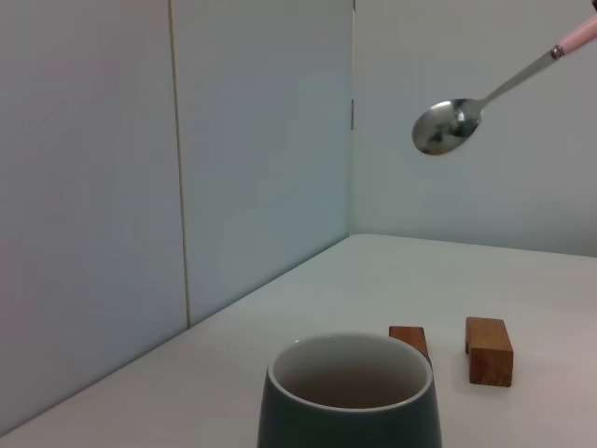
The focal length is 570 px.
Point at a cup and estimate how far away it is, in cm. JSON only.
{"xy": [342, 389], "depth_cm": 30.1}
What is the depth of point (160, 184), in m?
0.49
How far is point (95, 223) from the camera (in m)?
0.43
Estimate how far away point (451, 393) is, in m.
0.42
